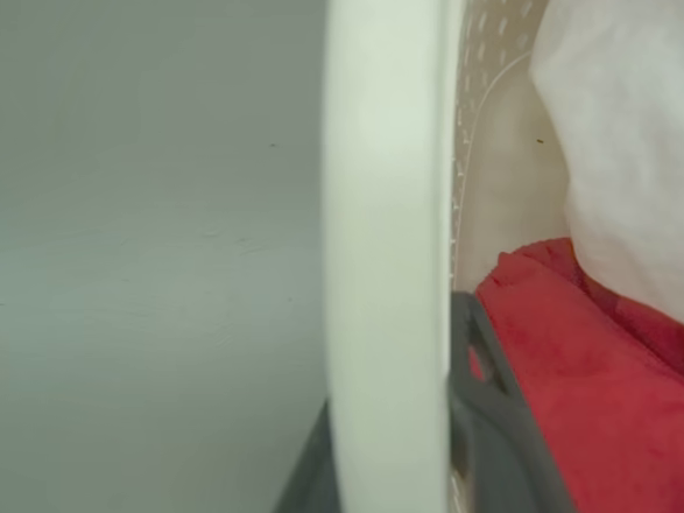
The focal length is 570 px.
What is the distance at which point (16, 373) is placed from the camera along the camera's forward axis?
385mm

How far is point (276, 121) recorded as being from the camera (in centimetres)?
41.0

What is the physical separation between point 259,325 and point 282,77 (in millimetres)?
176

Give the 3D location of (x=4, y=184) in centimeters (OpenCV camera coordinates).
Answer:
(-22.2, -4.7, 41.1)

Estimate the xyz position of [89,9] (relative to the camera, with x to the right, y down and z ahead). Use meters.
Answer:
(-0.172, -0.169, 0.426)

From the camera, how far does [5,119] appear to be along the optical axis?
0.417m

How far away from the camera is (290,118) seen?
410 millimetres

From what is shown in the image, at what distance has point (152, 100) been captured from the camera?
0.417m

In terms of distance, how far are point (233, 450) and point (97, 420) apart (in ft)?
0.288

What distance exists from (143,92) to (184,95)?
0.027m

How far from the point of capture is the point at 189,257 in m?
0.382

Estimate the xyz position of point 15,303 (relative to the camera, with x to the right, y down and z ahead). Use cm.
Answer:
(-20.9, 3.2, 39.6)

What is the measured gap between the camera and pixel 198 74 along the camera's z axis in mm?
419

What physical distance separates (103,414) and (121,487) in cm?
4.7

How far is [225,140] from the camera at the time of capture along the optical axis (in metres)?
0.407

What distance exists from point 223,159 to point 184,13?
0.363 feet

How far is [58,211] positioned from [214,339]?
14.0 centimetres

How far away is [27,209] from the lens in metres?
0.407
